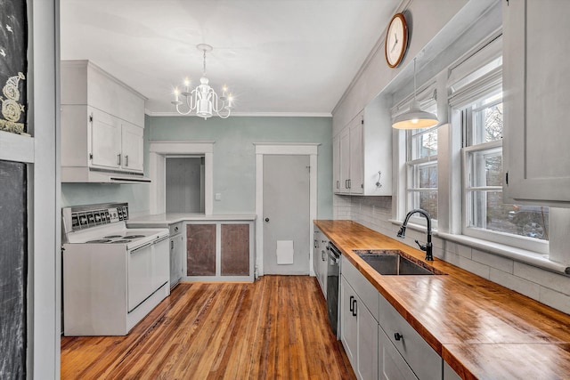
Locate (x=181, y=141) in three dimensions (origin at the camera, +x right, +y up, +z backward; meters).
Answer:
(-1.67, 0.77, -4.68)

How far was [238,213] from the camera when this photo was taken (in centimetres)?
471

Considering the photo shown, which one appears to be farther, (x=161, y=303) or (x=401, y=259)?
(x=161, y=303)

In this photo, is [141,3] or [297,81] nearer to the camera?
[141,3]

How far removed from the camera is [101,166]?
3062mm

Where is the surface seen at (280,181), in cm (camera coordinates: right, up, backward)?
(-6, 13, -469)

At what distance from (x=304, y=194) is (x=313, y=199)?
0.17 meters

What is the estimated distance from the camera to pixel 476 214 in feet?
5.95

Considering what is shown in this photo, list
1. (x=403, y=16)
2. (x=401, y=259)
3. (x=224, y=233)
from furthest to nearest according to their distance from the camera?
(x=224, y=233) → (x=401, y=259) → (x=403, y=16)

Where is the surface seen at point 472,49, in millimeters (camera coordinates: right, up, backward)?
(1044, 784, -1622)

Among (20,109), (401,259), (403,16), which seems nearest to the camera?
(20,109)

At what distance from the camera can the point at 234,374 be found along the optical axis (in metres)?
2.20

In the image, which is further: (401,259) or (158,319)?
(158,319)

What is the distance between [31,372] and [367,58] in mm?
2934

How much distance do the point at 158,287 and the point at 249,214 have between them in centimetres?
168

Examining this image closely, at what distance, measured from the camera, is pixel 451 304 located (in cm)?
122

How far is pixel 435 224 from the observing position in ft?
7.43

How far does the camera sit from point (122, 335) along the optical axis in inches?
109

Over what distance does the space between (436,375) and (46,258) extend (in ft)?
4.06

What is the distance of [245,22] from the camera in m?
2.16

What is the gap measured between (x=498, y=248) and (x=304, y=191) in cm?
334

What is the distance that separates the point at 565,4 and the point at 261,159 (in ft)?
13.3

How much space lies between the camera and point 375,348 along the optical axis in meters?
1.60
